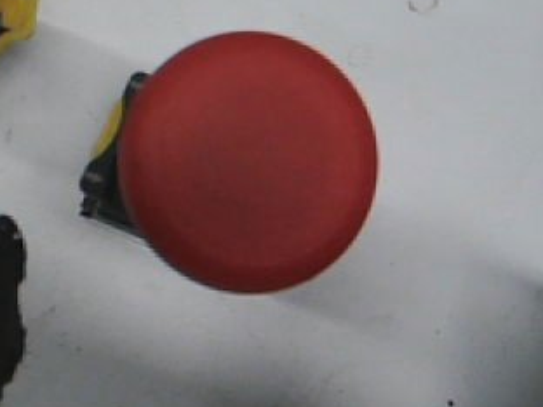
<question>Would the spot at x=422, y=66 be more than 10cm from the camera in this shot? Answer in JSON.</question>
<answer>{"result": true}</answer>
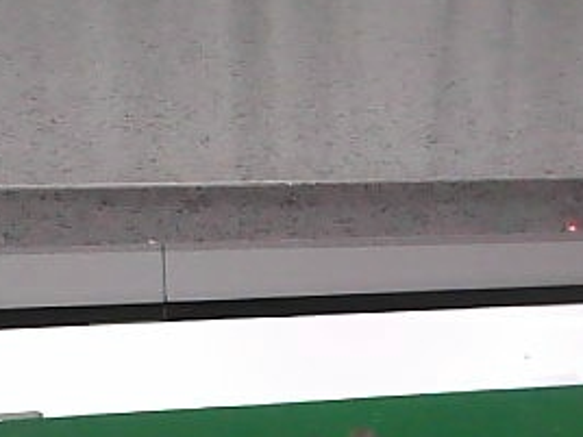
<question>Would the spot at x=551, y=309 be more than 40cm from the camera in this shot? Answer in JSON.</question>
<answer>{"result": true}</answer>
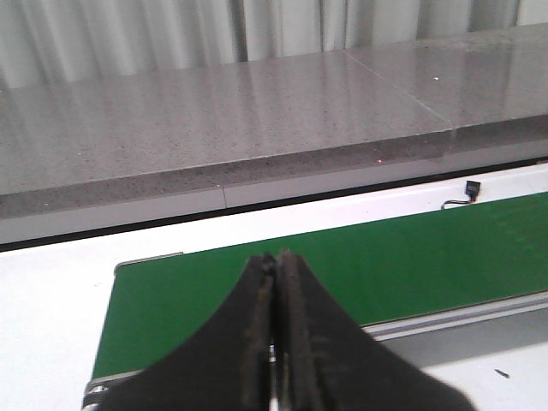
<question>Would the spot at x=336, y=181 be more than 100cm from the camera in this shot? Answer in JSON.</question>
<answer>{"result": false}</answer>
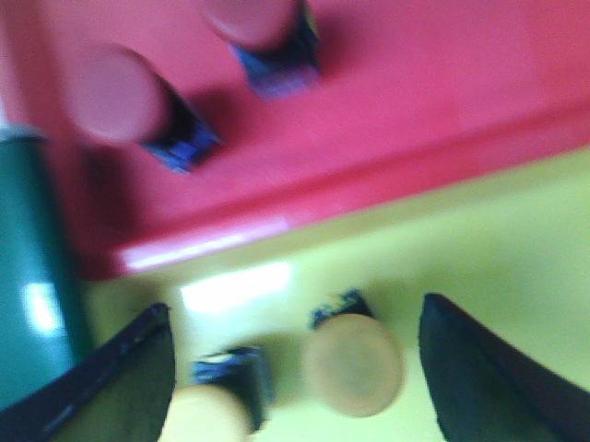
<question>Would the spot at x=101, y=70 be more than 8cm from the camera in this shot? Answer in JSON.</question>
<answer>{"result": true}</answer>
